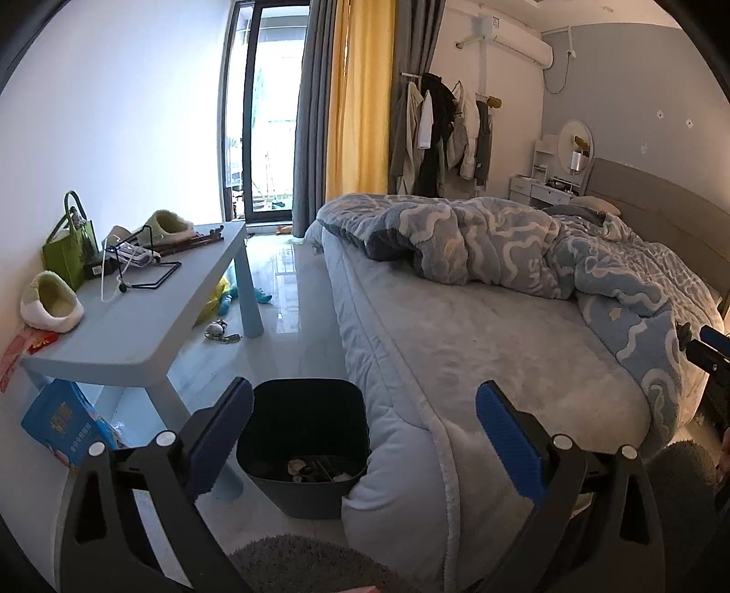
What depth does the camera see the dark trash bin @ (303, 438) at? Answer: 61 cm
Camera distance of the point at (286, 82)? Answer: 177 cm
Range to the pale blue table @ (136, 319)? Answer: 37 cm
